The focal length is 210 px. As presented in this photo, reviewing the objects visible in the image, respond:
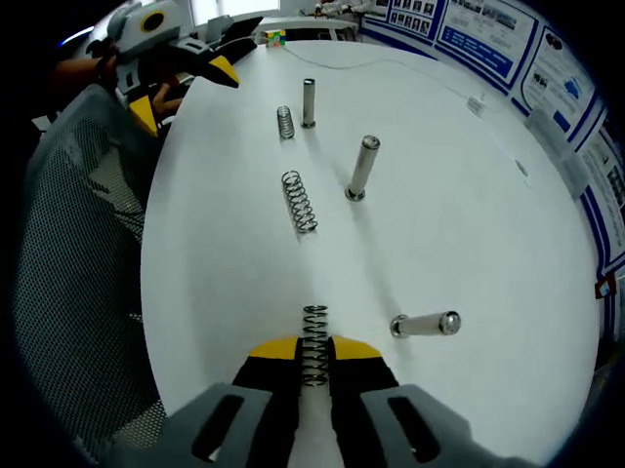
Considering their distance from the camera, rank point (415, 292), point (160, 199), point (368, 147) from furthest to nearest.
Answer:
point (160, 199) → point (415, 292) → point (368, 147)

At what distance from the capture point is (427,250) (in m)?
0.150

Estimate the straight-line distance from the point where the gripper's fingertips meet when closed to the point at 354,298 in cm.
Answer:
3.2

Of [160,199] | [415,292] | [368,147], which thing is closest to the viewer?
[368,147]

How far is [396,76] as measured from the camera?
313 mm

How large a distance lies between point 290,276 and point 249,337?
0.051 m

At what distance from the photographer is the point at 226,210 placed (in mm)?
157

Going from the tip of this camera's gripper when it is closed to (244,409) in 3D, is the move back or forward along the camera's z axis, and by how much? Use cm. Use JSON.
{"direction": "back", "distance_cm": 8.1}

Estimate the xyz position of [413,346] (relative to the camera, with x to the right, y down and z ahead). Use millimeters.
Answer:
(69, 75, 119)

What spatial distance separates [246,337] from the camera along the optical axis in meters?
0.119

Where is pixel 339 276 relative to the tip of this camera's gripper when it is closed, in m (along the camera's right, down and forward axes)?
(0.012, -0.037, 0.014)

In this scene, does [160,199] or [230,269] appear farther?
[160,199]

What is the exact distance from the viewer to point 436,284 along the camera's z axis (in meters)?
0.139

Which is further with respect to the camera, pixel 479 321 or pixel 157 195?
pixel 157 195

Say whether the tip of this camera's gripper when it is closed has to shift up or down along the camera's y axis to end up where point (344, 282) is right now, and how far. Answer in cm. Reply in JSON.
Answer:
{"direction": "up", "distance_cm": 3.3}

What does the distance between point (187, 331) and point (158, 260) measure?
6.6 cm

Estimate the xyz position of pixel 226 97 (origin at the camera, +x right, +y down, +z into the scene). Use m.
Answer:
(-0.140, -0.222, 0.241)

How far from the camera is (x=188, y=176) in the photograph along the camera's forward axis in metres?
0.172

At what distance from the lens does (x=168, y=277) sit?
0.431ft

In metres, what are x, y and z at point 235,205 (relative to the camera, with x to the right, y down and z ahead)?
(-0.066, -0.029, 0.159)

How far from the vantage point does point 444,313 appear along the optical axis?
0.078 m

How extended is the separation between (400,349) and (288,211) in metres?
0.132

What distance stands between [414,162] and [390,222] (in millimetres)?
89

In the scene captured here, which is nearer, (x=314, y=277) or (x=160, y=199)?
(x=314, y=277)

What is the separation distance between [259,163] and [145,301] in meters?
0.162

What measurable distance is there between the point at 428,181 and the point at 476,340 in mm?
158

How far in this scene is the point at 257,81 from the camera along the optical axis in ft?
0.871
